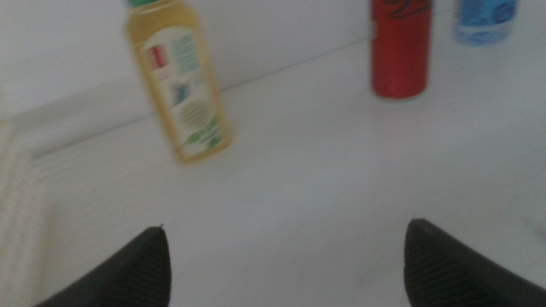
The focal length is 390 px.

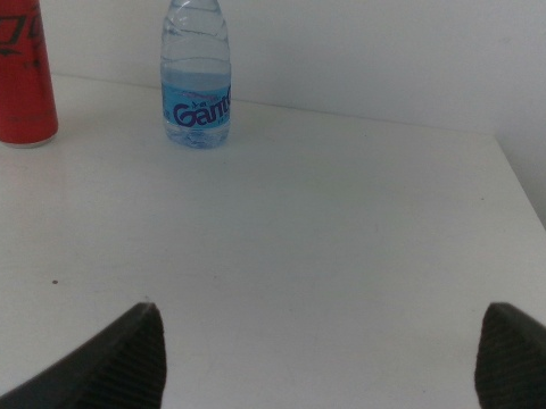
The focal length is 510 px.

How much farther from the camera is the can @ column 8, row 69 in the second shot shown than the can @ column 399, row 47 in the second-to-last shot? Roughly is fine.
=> 9 cm
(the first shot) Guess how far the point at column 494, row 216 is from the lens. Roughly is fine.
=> 26 cm
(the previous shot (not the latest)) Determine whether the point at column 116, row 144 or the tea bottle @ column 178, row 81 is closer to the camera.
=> The tea bottle @ column 178, row 81
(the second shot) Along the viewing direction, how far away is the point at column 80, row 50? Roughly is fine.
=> 64 cm
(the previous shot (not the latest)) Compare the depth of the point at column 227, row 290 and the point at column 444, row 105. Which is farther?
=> The point at column 444, row 105
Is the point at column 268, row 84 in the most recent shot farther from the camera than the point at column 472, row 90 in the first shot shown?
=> Yes
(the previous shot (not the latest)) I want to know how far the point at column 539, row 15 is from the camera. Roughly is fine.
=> 52 cm
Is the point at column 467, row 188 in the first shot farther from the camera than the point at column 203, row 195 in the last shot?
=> No
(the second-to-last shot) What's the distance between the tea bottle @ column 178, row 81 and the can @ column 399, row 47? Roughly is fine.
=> 20 cm
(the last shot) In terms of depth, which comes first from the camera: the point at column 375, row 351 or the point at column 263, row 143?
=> The point at column 375, row 351
